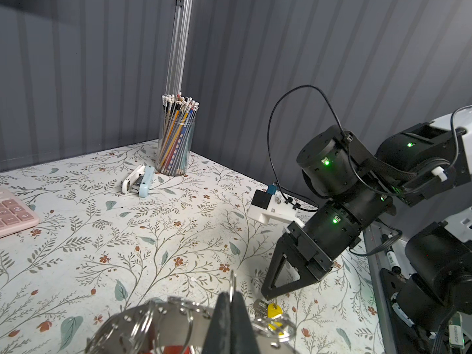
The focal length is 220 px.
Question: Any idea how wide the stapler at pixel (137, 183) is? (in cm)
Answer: Approximately 5.5 centimetres

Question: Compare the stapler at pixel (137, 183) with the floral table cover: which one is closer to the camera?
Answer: The floral table cover

